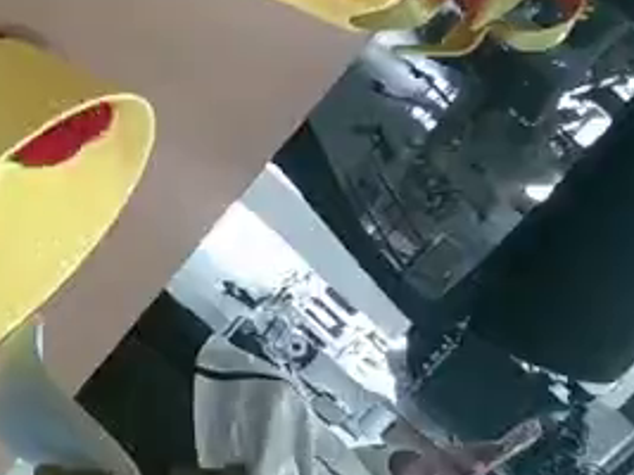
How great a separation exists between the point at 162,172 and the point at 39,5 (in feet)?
0.721

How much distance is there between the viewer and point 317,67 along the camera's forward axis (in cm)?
59.5

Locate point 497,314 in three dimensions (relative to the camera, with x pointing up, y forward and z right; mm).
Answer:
(-99, 1223, 228)

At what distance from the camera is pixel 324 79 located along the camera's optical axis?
2.077 feet

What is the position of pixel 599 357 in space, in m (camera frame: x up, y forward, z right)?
(-0.148, 1.196, 0.347)

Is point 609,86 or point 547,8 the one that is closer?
point 547,8

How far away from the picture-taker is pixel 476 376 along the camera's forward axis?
2.185 metres

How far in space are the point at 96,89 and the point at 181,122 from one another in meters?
0.210

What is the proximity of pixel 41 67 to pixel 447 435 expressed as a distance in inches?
81.66

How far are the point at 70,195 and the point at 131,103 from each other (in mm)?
59

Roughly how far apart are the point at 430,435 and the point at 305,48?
71.98 inches

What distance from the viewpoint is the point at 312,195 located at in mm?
1220

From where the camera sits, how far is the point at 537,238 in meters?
1.219

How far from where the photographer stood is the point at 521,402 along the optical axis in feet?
7.138

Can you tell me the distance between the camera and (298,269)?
2.495 metres

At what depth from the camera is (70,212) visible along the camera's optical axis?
323mm

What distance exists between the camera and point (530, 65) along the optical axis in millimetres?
1204

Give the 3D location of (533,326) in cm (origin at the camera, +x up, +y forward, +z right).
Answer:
(-11.3, 121.4, 27.0)

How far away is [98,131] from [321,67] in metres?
0.330
